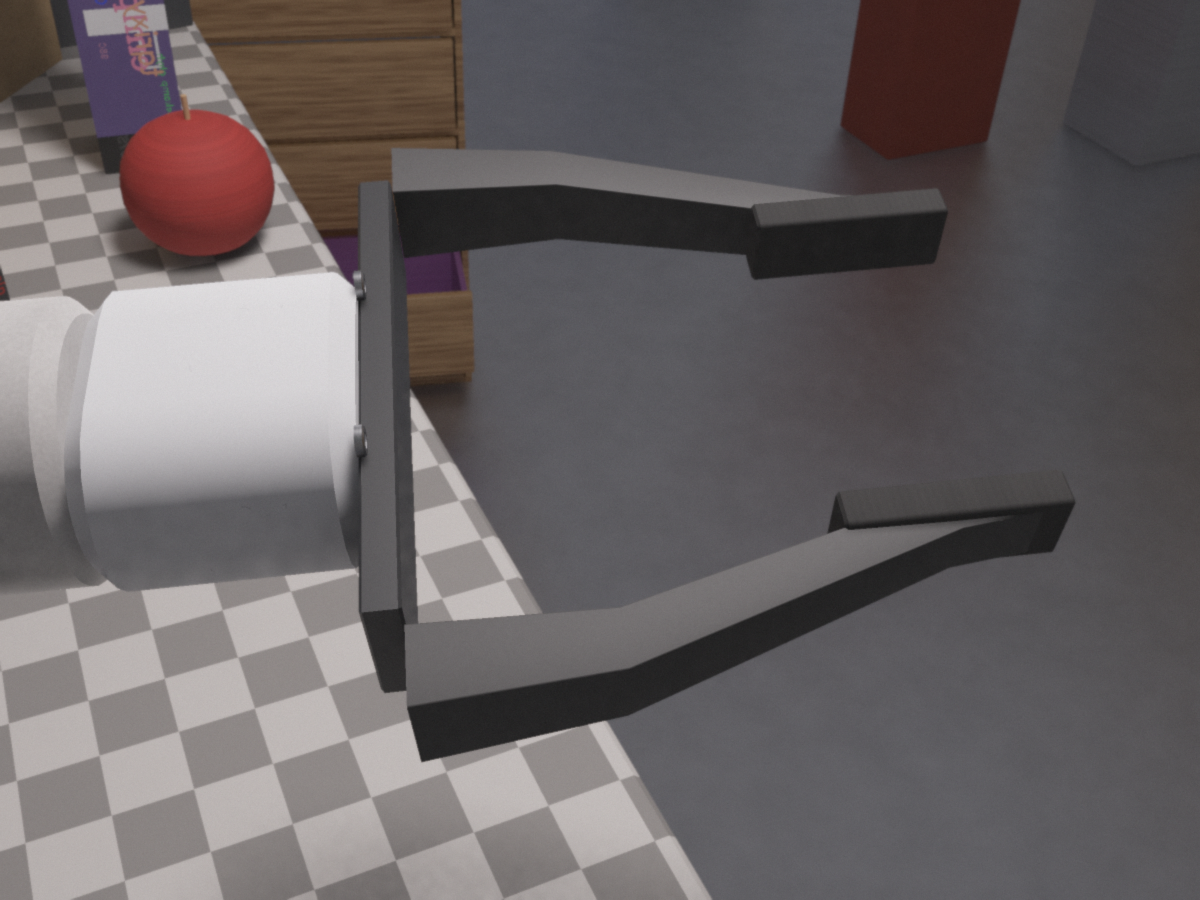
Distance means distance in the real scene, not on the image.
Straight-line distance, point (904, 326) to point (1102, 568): 0.6 m.
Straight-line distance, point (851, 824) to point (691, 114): 1.9 m.
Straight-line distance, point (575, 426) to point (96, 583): 1.8 m.
